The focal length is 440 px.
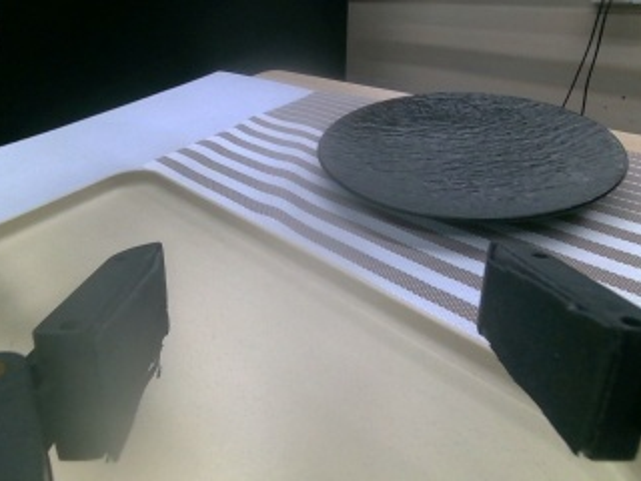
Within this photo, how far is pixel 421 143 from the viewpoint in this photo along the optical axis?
36.4cm

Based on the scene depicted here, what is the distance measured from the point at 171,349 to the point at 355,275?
0.332 feet

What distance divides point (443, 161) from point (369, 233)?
10.0 cm

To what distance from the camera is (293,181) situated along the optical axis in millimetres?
342

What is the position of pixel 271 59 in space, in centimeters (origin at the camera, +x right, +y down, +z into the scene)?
(-12.7, -46.3, 110.1)

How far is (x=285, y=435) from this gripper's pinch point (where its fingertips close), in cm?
9.3

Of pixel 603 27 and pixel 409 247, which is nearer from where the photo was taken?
pixel 409 247

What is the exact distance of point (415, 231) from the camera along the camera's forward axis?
279 mm

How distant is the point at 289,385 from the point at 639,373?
14.3 centimetres

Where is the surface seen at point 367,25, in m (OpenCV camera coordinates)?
(0.162, -0.757, 1.542)

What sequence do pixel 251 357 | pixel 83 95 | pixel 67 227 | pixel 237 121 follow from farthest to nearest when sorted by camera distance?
pixel 83 95, pixel 237 121, pixel 67 227, pixel 251 357

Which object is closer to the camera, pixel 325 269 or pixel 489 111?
pixel 325 269

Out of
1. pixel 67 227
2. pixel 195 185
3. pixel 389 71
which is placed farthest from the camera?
pixel 389 71

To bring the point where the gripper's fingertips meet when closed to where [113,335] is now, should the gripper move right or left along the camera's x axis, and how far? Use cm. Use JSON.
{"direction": "left", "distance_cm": 3.1}

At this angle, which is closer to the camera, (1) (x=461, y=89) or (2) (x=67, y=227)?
(2) (x=67, y=227)

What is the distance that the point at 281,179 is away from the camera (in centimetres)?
34.6

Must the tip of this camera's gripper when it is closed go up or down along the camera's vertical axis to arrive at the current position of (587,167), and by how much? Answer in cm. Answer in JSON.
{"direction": "up", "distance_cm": 5.4}

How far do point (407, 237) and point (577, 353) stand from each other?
20.3 centimetres

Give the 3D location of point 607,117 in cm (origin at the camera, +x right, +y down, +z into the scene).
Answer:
(80.2, -34.6, 128.5)

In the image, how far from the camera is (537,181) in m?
0.300

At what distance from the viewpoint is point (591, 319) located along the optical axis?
0.070 m

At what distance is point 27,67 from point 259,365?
72.1 centimetres

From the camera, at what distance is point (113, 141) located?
437 millimetres

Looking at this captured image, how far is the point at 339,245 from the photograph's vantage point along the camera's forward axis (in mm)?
273

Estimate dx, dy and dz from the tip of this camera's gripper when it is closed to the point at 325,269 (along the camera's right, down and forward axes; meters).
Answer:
(0.003, 0.010, 0.130)

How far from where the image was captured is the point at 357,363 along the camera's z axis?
19.7 cm

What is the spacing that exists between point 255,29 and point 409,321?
1.000 metres
